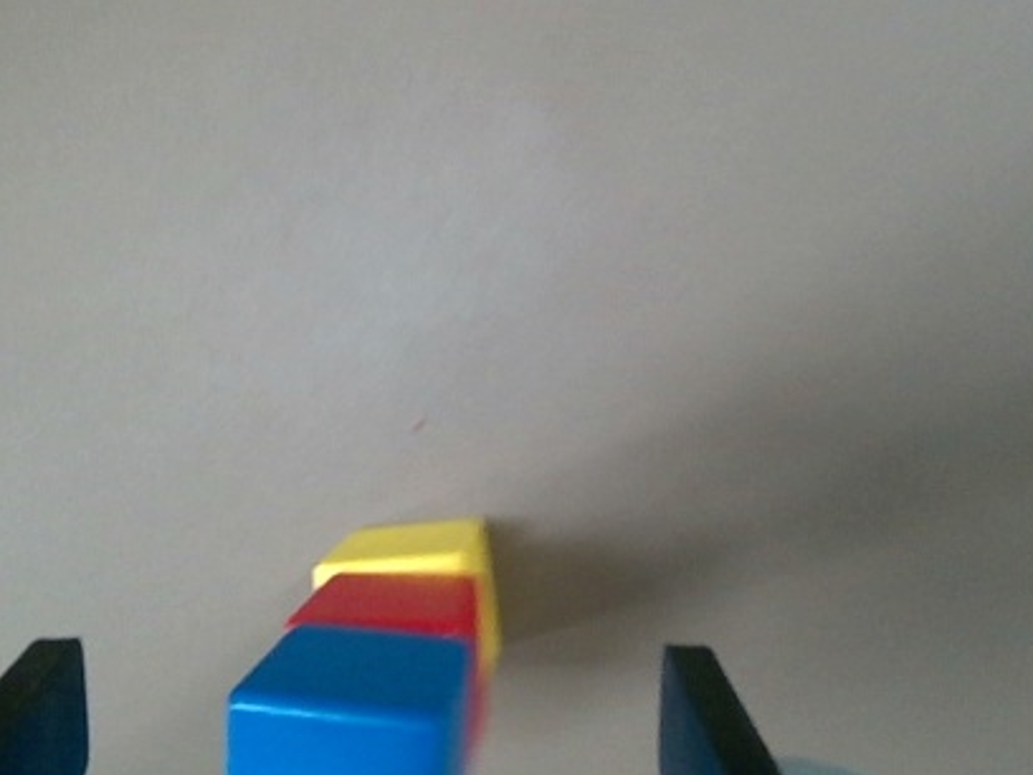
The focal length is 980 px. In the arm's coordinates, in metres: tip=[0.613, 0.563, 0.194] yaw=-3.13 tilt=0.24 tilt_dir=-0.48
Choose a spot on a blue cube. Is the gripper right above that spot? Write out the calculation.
Blue cube: pixel (345, 761)
Going straight down, the gripper lands at: (529, 474)
Error right in the picture ≈ -0.024 m
Error up in the picture ≈ -0.041 m
Picture right, in the arm's axes = (cos(yaw), sin(yaw)) = (cos(-3.13), sin(-3.13)) = (-1.000, -0.012)
Picture up, in the arm's axes = (-sin(yaw), cos(yaw)) = (0.012, -1.000)
Move = error right * picture right + error up * picture up = -0.024 * (-1.000, -0.012) + (-0.041) * (0.012, -1.000) = (0.024, 0.041) m
New position = tip + move = (0.613, 0.563) + (0.024, 0.041) = (0.637, 0.604) m
Length of the move = sqrt(0.024^2 + 0.041^2) = 0.048 m
Lined up (within 0.02 m)? 0.048 >= 0.02, so no
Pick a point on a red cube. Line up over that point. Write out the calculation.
Red cube: pixel (393, 609)
Going straight down, the gripper lands at: (529, 474)
Error right in the picture ≈ -0.030 m
Error up in the picture ≈ -0.026 m
Picture right, in the arm's axes = (cos(yaw), sin(yaw)) = (cos(-3.13), sin(-3.13)) = (-1.000, -0.012)
Picture up, in the arm's axes = (-sin(yaw), cos(yaw)) = (0.012, -1.000)
Move = error right * picture right + error up * picture up = -0.030 * (-1.000, -0.012) + (-0.026) * (0.012, -1.000) = (0.030, 0.026) m
New position = tip + move = (0.613, 0.563) + (0.030, 0.026) = (0.643, 0.589) m
Length of the move = sqrt(0.030^2 + 0.026^2) = 0.040 m
Lined up before the move (within 0.02 m)? 0.040 >= 0.02, so no
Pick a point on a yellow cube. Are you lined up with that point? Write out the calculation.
Yellow cube: pixel (416, 550)
Going straight down, the gripper lands at: (529, 474)
Error right in the picture ≈ -0.035 m
Error up in the picture ≈ -0.021 m
Picture right, in the arm's axes = (cos(yaw), sin(yaw)) = (cos(-3.13), sin(-3.13)) = (-1.000, -0.012)
Picture up, in the arm's axes = (-sin(yaw), cos(yaw)) = (0.012, -1.000)
Move = error right * picture right + error up * picture up = -0.035 * (-1.000, -0.012) + (-0.021) * (0.012, -1.000) = (0.035, 0.021) m
New position = tip + move = (0.613, 0.563) + (0.035, 0.021) = (0.648, 0.584) m
Length of the move = sqrt(0.035^2 + 0.021^2) = 0.041 m
Lined up (within 0.02 m)? 0.041 >= 0.02, so no
